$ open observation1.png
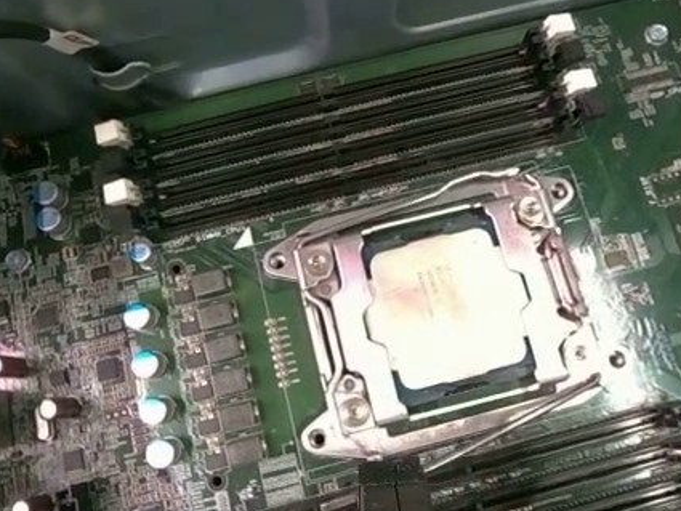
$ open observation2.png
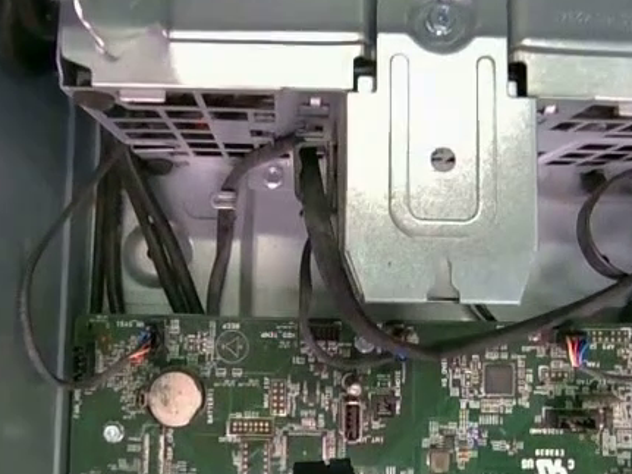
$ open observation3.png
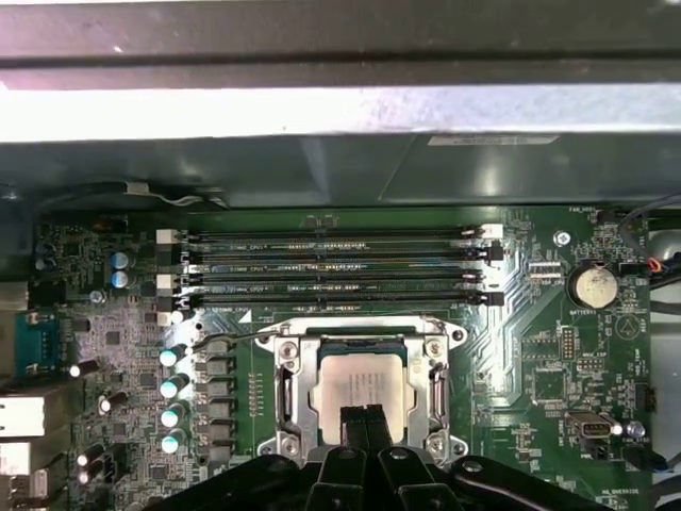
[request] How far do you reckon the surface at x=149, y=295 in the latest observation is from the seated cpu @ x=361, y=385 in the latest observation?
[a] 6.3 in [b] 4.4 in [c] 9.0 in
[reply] [b] 4.4 in
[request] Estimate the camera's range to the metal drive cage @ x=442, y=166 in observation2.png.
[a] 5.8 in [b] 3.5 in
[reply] [a] 5.8 in
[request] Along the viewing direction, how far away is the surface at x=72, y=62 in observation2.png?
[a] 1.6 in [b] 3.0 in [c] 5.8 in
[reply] [c] 5.8 in
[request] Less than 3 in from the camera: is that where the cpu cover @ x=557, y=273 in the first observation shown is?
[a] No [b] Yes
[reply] [a] No
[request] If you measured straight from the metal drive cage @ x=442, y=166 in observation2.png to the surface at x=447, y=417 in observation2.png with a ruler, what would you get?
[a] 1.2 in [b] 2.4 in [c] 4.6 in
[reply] [c] 4.6 in
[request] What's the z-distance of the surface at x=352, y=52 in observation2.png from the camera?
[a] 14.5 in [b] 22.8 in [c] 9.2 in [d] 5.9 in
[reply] [d] 5.9 in
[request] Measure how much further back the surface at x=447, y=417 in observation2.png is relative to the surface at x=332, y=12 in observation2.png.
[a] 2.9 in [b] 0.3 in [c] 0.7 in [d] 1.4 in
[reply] [a] 2.9 in
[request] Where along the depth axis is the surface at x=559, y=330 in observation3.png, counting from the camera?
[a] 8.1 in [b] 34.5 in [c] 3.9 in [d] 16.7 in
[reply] [a] 8.1 in
